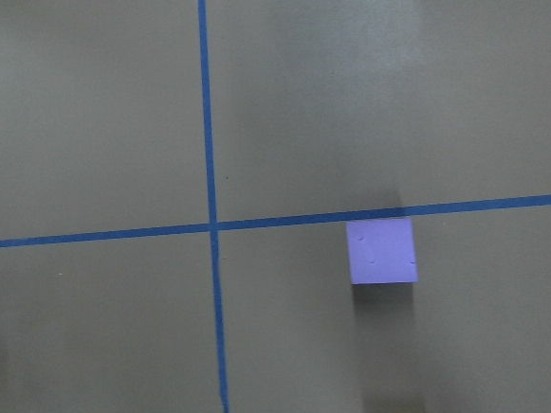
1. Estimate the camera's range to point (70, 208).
Estimated at 56.9 cm.
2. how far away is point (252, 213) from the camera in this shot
The depth is 51.2 cm.
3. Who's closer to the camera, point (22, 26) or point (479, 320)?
Point (479, 320) is closest.
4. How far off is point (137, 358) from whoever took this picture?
Depth: 53.2 cm.
